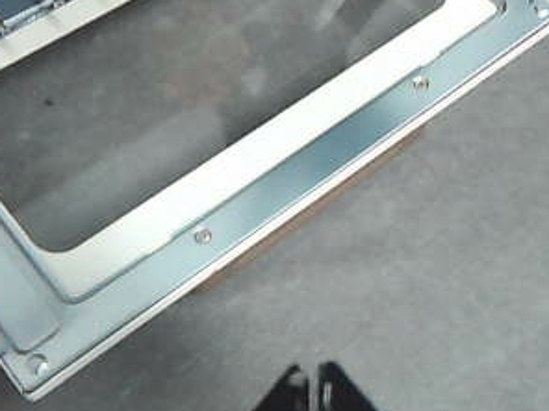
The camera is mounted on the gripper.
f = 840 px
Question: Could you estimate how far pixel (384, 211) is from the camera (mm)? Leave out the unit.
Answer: 384

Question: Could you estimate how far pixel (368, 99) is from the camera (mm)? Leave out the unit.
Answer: 363

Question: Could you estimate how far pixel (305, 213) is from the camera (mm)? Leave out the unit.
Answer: 381

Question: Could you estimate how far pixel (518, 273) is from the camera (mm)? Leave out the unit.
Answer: 375

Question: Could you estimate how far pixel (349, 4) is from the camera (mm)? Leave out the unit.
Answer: 437

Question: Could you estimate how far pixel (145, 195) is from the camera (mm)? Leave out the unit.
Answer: 377

